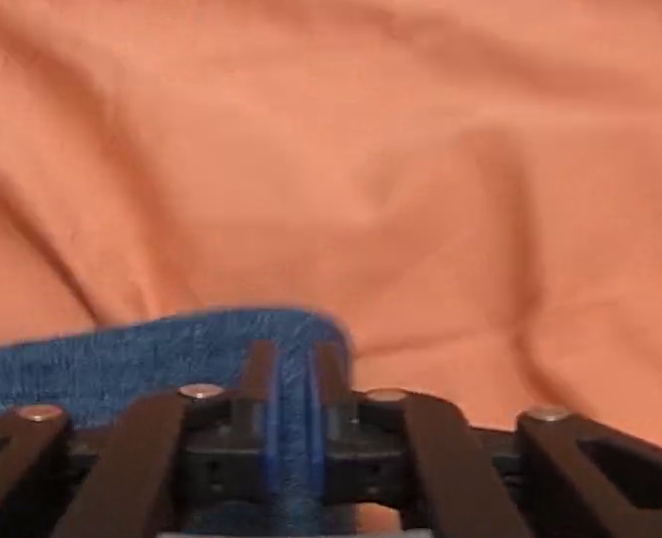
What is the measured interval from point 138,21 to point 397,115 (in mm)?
164

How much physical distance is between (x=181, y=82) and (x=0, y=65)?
0.127 m

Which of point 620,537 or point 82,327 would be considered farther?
point 82,327

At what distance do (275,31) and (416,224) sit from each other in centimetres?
15.4

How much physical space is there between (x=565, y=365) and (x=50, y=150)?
0.213m

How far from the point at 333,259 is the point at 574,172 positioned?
0.283ft

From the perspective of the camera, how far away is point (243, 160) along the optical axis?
0.266 m

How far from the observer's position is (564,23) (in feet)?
1.013

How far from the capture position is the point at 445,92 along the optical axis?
28.5 cm

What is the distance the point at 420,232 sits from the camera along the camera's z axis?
0.233 meters

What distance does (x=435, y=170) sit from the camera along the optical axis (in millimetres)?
248

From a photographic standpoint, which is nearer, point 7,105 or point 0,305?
point 0,305

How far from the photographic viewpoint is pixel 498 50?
30.0 cm

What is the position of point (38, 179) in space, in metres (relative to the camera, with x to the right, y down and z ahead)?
(-0.112, -0.033, 0.266)

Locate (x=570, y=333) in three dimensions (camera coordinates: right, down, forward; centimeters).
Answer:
(6.7, 1.9, 19.8)

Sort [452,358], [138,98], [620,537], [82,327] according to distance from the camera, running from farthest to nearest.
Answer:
[138,98] → [82,327] → [452,358] → [620,537]

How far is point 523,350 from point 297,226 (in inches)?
3.35

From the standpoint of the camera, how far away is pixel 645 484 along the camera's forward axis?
0.077 metres

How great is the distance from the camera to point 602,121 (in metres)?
0.249

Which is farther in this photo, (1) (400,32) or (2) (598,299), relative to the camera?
(1) (400,32)

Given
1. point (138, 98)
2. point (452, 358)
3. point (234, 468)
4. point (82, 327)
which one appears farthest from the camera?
point (138, 98)

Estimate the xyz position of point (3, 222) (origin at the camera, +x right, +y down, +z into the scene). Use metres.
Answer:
(-0.126, -0.016, 0.263)

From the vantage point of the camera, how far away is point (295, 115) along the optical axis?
284 millimetres
